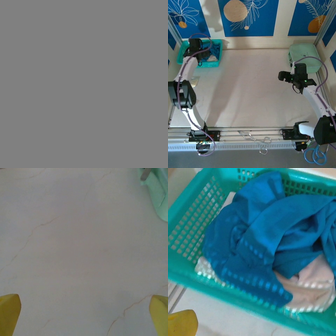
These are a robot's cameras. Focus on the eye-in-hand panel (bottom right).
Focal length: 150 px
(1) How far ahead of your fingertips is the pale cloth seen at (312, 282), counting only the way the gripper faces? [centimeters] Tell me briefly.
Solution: 14.8 centimetres or so.
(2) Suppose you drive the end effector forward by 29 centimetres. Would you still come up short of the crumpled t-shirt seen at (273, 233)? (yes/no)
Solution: no
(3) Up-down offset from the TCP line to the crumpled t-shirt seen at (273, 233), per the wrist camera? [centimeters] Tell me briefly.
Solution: You need 0.9 centimetres up.
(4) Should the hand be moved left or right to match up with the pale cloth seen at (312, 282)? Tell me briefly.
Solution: Confirmed: right.
